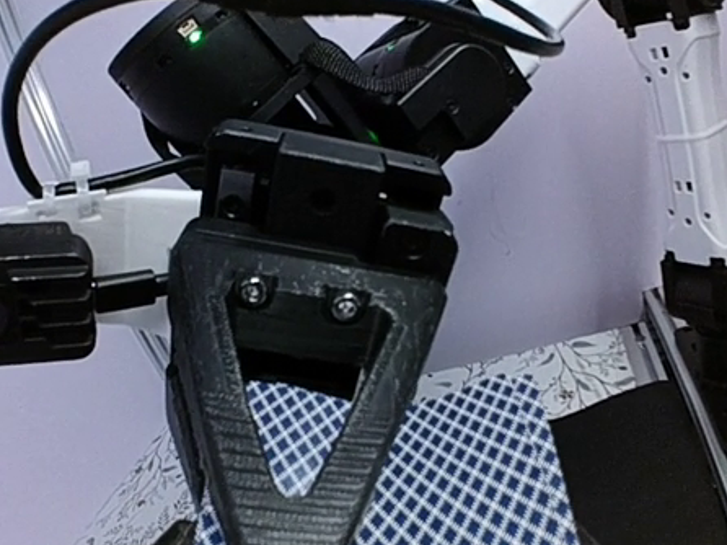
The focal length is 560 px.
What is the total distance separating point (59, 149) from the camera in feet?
2.517

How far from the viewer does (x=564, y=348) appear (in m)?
0.633

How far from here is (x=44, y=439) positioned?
636 mm

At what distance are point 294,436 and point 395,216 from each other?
0.058 meters

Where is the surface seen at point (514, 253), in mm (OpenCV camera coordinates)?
(191, -24, 686)

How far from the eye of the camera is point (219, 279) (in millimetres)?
119

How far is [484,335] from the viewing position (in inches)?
29.21

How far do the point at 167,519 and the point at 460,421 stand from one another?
2.101 feet

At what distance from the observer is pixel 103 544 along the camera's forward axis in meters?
0.600

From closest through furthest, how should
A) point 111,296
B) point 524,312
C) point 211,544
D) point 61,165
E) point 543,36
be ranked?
point 211,544 < point 111,296 < point 543,36 < point 524,312 < point 61,165

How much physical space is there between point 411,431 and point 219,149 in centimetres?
8.2

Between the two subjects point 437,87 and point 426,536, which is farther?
point 437,87

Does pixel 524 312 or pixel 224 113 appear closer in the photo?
pixel 224 113

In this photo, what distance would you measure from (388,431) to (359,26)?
23.59 inches

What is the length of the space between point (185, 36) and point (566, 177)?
0.547 metres

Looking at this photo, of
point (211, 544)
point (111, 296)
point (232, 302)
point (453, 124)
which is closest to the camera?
point (211, 544)

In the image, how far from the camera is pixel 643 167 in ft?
1.970

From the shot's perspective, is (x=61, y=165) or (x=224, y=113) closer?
(x=224, y=113)

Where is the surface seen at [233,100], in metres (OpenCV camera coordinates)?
(-0.047, -0.061, 0.189)

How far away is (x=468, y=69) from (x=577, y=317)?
0.563 metres

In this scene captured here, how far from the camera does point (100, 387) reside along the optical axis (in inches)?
29.65

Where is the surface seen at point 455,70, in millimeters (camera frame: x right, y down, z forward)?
(36, -80, 209)

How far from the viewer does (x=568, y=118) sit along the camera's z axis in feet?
1.971
